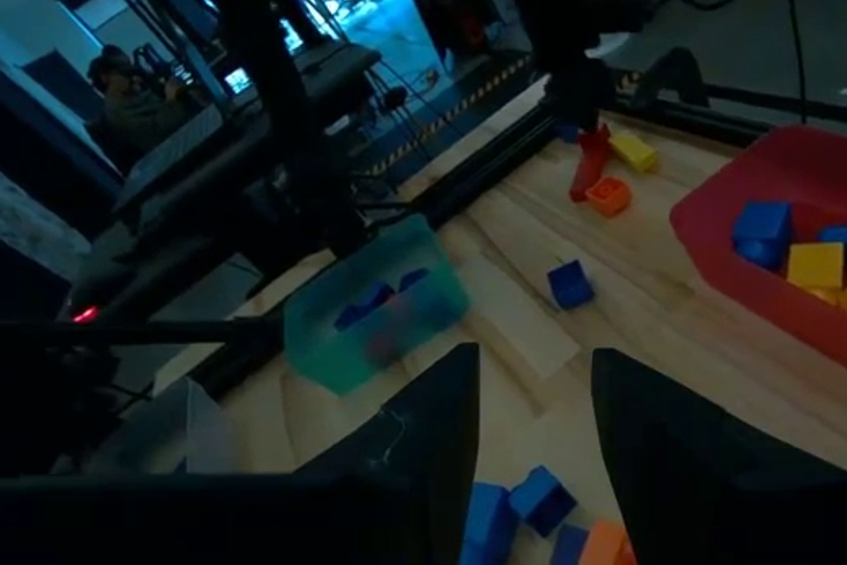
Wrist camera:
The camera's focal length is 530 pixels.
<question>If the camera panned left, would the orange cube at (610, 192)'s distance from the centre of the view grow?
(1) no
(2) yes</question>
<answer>(2) yes</answer>
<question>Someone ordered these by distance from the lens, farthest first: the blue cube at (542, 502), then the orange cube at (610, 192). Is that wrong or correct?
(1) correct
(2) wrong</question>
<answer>(2) wrong</answer>
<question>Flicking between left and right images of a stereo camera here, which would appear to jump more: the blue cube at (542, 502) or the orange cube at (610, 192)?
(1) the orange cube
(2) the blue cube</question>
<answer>(2) the blue cube</answer>
